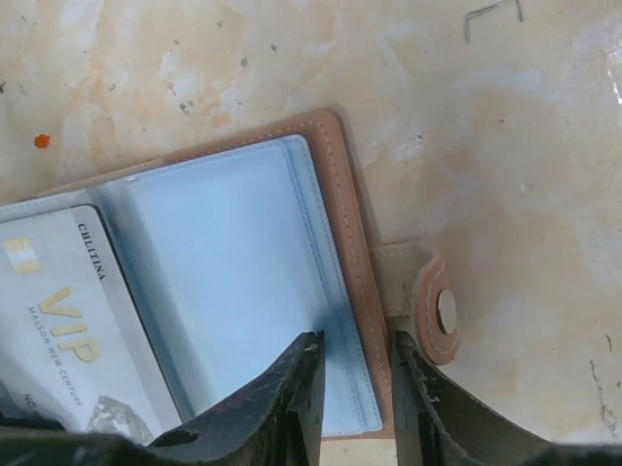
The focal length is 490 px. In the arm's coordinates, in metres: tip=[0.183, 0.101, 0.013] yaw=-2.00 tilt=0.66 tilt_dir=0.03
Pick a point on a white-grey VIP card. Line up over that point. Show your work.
White-grey VIP card: at (30, 275)
Going straight down, the gripper lands at: (354, 340)
Gap right in the image ≈ -0.098 m
Gap up in the image ≈ 0.019 m
Image right, in the arm's axes = (cos(yaw), sin(yaw)) = (cos(-2.00), sin(-2.00)) = (-0.416, -0.909)
Image up, in the arm's axes = (-sin(yaw), cos(yaw)) = (0.909, -0.416)
Move = gap right × image right + gap up × image up = -0.098 × (-0.416, -0.909) + 0.019 × (0.909, -0.416) = (0.058, 0.081) m
Target = tip + move = (0.183, 0.101) + (0.058, 0.081) = (0.241, 0.182) m
Length of the move = √(0.058² + 0.081²) = 0.100 m
Lined up before the move (within 0.02 m)? 0.100 ≥ 0.02, so no
